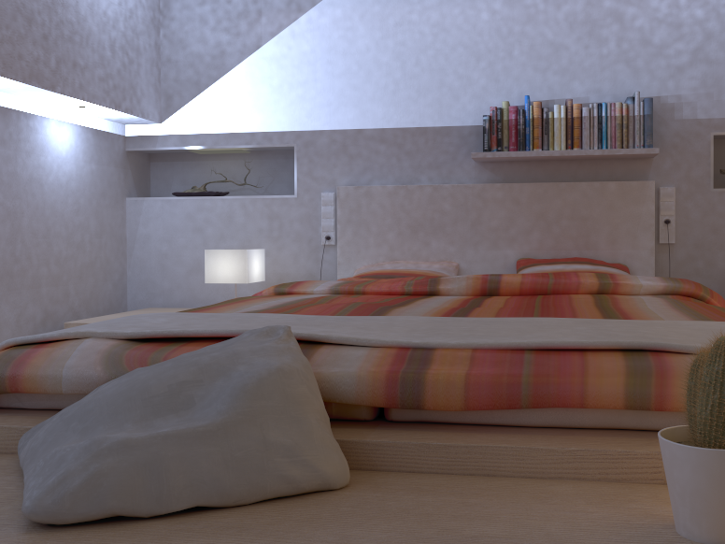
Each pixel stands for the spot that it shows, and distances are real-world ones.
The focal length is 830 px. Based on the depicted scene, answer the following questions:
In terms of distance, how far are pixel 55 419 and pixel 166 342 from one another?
399 mm

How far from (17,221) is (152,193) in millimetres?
1315

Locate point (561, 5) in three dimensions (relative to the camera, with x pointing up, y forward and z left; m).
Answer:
(1.39, 4.25, -1.04)

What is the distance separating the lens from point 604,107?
403 cm

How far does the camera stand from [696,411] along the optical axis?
108 cm

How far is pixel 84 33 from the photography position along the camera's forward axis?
4.00 meters

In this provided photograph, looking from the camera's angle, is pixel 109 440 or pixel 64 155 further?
pixel 64 155

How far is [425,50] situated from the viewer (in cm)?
442

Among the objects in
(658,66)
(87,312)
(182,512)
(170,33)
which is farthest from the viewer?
(170,33)

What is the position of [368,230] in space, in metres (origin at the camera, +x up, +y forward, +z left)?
(0.22, 4.42, -0.03)

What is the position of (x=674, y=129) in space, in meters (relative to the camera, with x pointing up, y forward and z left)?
(0.73, 4.15, -1.59)

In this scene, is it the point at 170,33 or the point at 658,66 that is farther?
the point at 170,33

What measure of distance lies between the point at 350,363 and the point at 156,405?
383mm

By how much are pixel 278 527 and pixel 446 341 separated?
59cm

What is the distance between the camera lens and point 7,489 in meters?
1.38

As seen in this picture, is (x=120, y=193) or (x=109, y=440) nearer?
(x=109, y=440)

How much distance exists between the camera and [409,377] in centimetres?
152

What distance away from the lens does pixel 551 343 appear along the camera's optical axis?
158 centimetres

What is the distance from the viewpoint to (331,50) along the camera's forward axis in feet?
14.9

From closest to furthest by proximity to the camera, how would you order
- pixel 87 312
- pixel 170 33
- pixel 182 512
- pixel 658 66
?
pixel 182 512 → pixel 658 66 → pixel 87 312 → pixel 170 33

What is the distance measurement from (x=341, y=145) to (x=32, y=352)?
2.99m

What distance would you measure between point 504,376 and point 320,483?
0.39 m

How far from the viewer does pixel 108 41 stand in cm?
421
